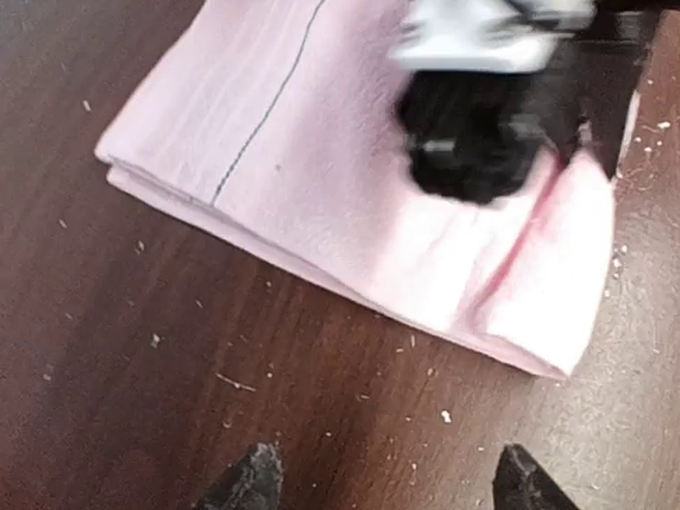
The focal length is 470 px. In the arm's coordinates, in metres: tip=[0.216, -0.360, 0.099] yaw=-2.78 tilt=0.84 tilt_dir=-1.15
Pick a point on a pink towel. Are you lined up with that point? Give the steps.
Pink towel: pixel (261, 136)
Spot straight below the gripper: (399, 448)
Error right in the image: about -0.067 m
Error up in the image: about 0.145 m
Image right, in the arm's axes = (cos(yaw), sin(yaw)) = (cos(-2.78), sin(-2.78)) = (-0.935, -0.354)
Image up, in the arm's axes = (-sin(yaw), cos(yaw)) = (0.354, -0.935)
Move = error right * image right + error up * image up = -0.067 * (-0.935, -0.354) + 0.145 * (0.354, -0.935) = (0.114, -0.112) m
Goal = tip + move = (0.216, -0.360) + (0.114, -0.112) = (0.330, -0.472) m
Length of the move = sqrt(0.114^2 + (-0.112)^2) = 0.160 m
Lined up (within 0.02 m)? 0.160 >= 0.02, so no
